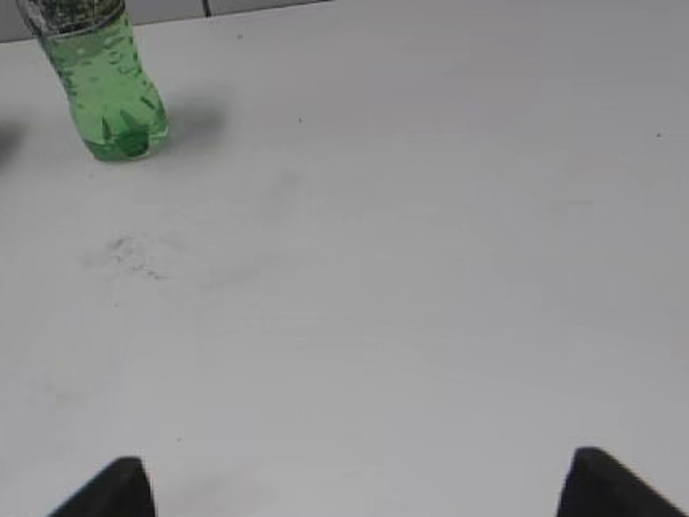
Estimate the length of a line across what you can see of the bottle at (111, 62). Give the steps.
Real size ~ 5.0 cm
Endpoints: (65, 85), (137, 50)
Size in pixels = sqrt((137 - 65)**2 + (85 - 50)**2) = 80 px
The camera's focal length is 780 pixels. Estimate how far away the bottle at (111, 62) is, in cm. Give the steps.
Depth = focal length * real size / size in pixels = 780 * 5.0 / 80 = 48.8 cm
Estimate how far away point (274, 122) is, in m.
0.55
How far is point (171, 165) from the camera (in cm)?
53.6
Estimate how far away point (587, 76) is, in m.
0.55
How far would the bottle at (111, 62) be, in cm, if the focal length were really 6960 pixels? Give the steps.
Depth = focal length * real size / size in pixels = 6960 * 5.0 / 80 = 435.0 cm
